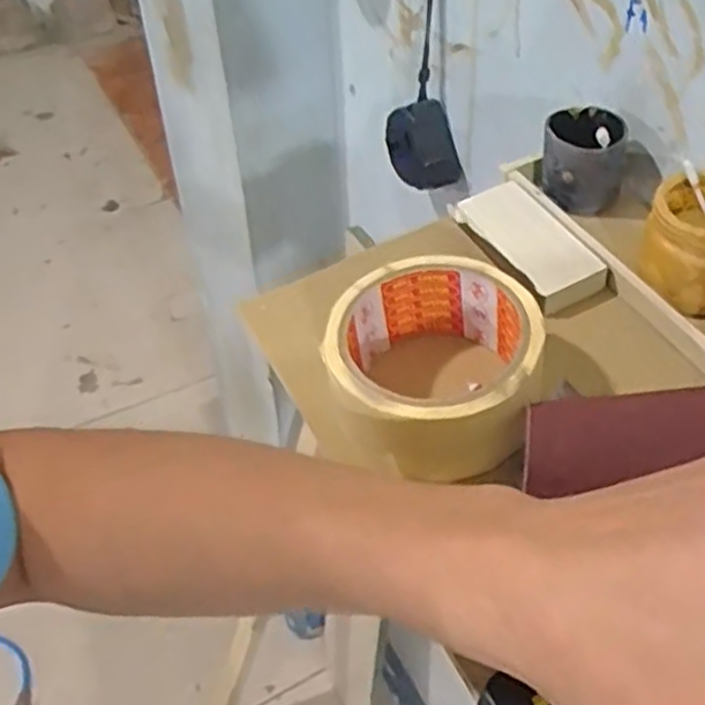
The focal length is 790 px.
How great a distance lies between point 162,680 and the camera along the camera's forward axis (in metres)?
1.565

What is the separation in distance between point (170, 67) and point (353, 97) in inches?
12.22

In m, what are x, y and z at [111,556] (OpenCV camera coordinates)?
(-0.090, 0.077, 0.326)

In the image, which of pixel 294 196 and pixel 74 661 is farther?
pixel 74 661

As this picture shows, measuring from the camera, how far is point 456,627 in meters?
0.230

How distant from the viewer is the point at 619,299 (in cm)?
41.0

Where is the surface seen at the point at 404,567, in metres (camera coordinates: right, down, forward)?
(0.016, 0.064, 0.243)

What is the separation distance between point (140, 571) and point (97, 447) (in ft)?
0.214

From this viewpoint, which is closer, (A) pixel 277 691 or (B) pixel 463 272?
(B) pixel 463 272

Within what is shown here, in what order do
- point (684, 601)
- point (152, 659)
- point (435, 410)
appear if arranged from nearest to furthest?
point (684, 601), point (435, 410), point (152, 659)

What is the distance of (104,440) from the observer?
0.366 m

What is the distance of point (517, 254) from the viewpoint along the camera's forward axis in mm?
418

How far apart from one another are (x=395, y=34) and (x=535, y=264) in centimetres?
37.6

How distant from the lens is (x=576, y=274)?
40.1 cm

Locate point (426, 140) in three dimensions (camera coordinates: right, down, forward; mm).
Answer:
(62, -176, 646)

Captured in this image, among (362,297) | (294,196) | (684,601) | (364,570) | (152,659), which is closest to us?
(684,601)

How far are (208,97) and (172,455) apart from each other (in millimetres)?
769

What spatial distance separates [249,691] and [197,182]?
96.9 centimetres

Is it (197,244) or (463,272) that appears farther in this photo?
(197,244)

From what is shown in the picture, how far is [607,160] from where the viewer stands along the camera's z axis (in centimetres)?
43.0

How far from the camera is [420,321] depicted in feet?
1.304

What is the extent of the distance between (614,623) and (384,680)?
145.7cm

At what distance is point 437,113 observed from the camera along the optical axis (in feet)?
2.085
